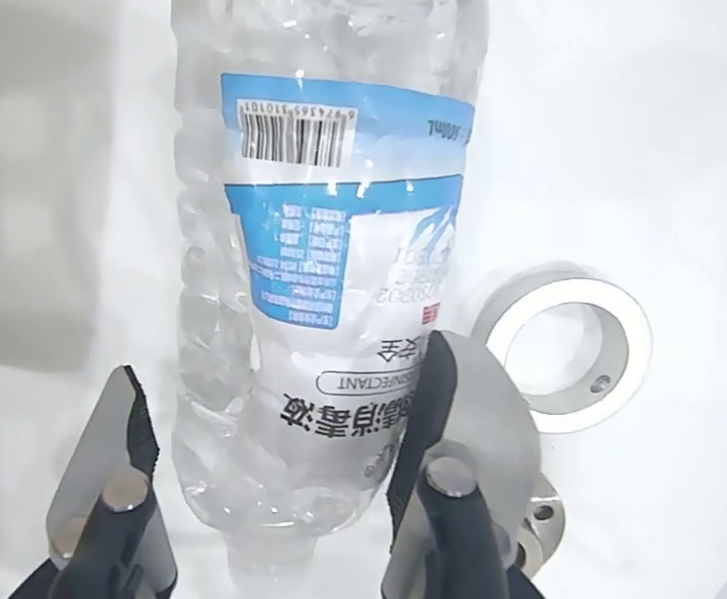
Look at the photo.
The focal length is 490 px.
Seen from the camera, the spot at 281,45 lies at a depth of 9.4 centimeters.
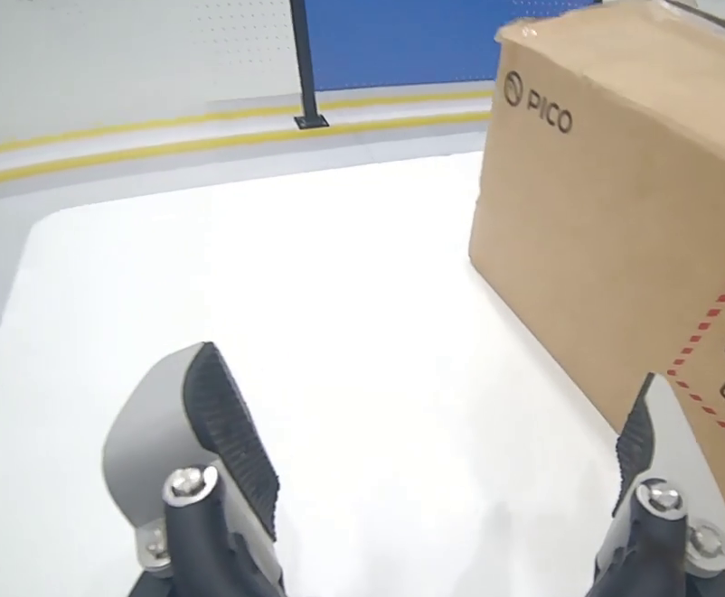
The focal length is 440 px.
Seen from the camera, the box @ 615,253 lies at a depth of 20.8 centimeters.
